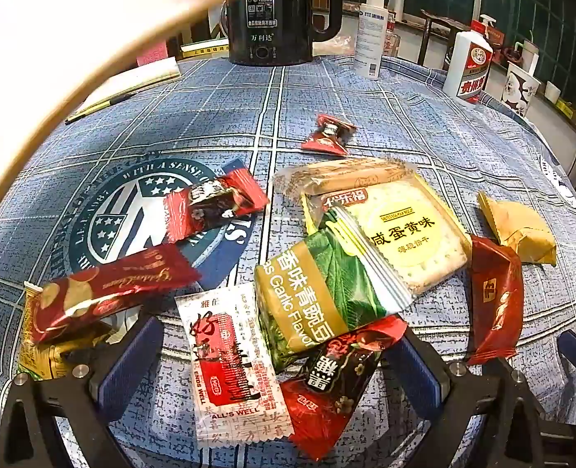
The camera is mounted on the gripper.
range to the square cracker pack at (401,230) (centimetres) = 12.5
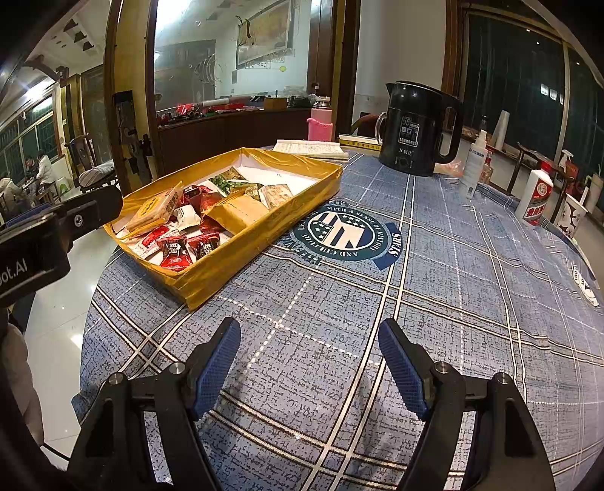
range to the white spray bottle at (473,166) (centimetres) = 40.0
